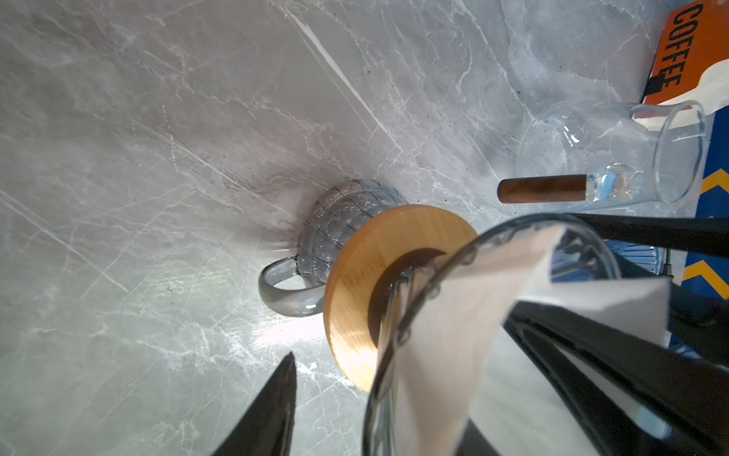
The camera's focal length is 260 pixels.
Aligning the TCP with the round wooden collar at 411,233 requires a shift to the right.
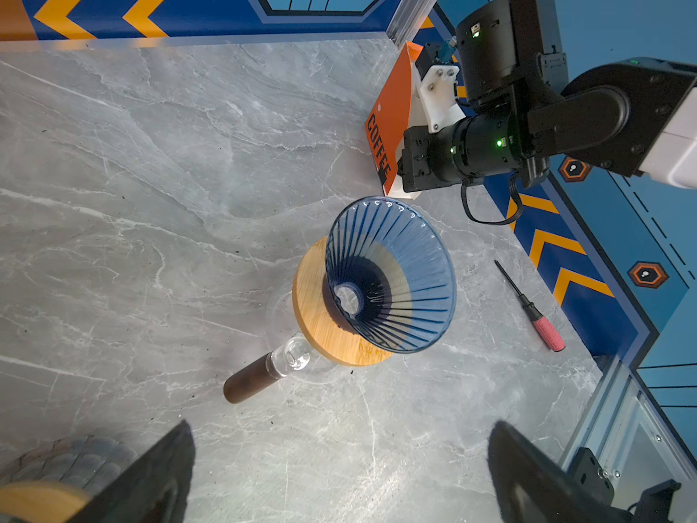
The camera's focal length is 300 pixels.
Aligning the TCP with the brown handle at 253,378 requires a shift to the left.
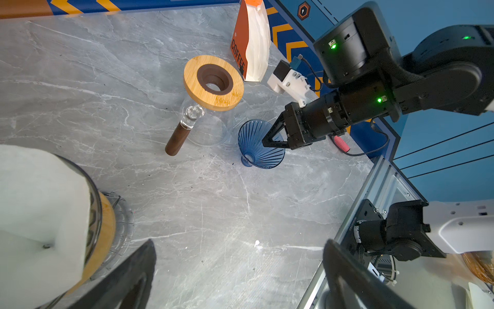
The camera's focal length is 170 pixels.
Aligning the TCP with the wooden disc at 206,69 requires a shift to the left.
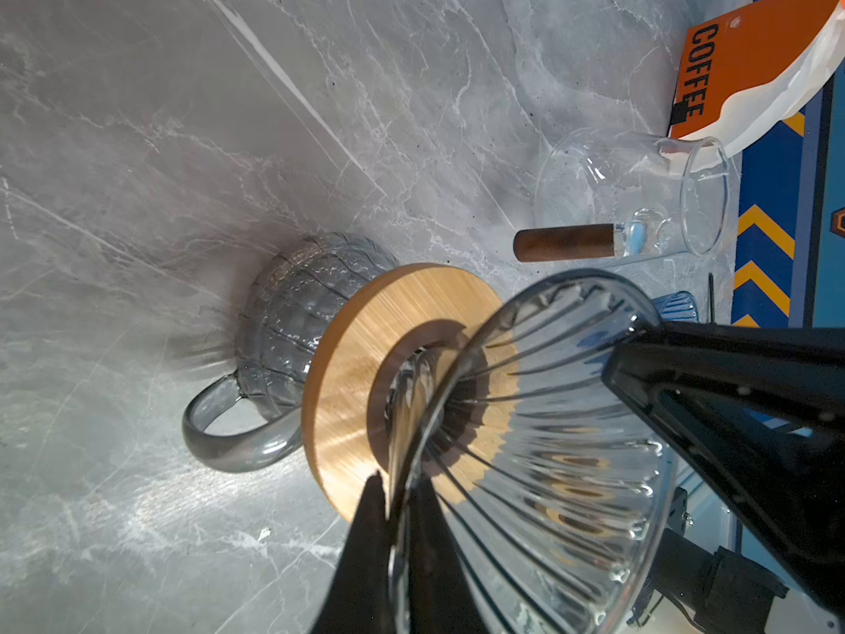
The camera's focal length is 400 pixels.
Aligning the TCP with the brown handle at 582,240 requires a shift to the right.
